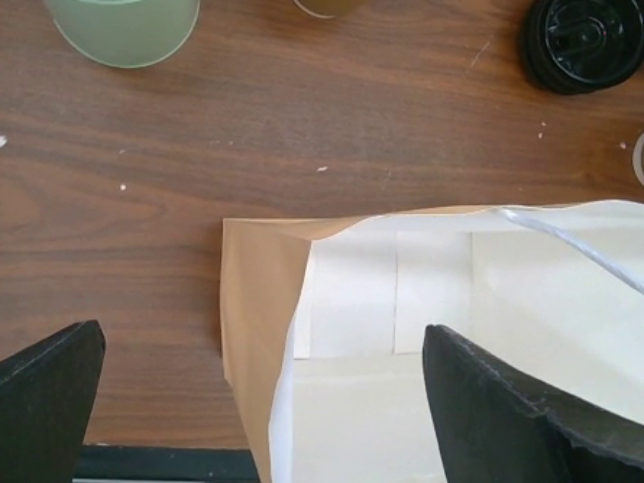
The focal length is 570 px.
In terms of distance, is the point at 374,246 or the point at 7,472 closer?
the point at 7,472

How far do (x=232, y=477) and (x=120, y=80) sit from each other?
0.316 m

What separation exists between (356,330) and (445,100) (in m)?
0.200

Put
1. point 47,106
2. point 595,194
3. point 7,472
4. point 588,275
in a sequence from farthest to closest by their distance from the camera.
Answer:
point 595,194
point 47,106
point 588,275
point 7,472

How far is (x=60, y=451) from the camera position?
0.118 meters

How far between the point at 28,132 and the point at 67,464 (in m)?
0.329

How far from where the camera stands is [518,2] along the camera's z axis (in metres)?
0.476

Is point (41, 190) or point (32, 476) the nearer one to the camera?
point (32, 476)

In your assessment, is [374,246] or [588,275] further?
[374,246]

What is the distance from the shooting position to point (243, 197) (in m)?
0.429

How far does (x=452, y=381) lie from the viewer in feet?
0.411

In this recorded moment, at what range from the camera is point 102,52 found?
368mm

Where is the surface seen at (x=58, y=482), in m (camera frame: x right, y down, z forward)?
(-0.057, 0.052, 0.117)

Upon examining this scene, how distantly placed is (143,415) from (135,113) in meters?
0.227

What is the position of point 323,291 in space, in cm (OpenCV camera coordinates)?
(0.1, 4.0, 45.1)

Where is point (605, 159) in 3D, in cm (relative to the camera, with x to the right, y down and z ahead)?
(25.0, -7.2, 50.9)

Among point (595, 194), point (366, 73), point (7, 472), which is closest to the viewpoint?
point (7, 472)

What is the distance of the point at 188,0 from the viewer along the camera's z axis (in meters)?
0.337

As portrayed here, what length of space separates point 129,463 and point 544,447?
40.7cm

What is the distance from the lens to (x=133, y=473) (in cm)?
42.2

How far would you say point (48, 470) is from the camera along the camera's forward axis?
0.367 ft

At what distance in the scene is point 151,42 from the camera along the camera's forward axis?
0.356 meters

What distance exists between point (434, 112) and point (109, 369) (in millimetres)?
325
